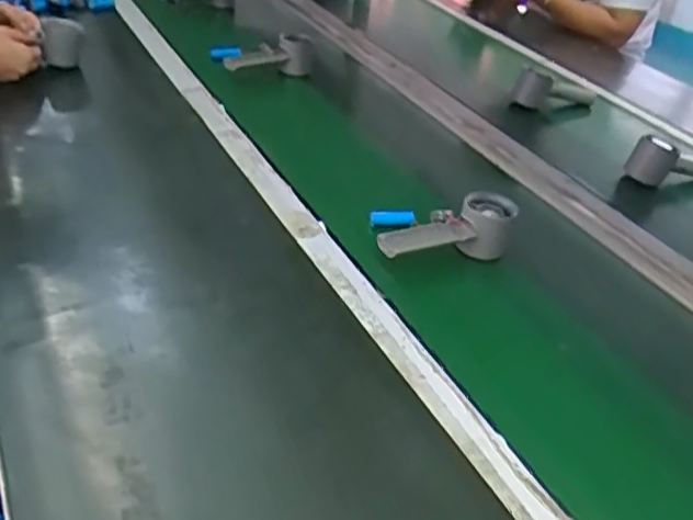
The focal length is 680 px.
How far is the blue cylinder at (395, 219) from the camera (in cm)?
77.8
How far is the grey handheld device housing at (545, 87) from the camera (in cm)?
118.2
